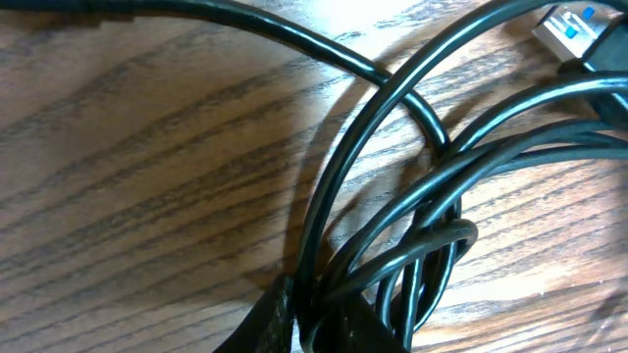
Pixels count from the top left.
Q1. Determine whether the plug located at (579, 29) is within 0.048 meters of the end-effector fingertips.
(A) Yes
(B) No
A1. B

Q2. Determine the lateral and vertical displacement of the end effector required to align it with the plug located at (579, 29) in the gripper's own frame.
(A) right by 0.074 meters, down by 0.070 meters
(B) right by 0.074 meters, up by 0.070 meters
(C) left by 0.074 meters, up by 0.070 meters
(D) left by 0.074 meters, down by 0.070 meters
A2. B

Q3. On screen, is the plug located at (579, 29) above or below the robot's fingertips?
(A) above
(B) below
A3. A

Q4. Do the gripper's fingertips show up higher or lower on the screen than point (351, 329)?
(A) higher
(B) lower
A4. A

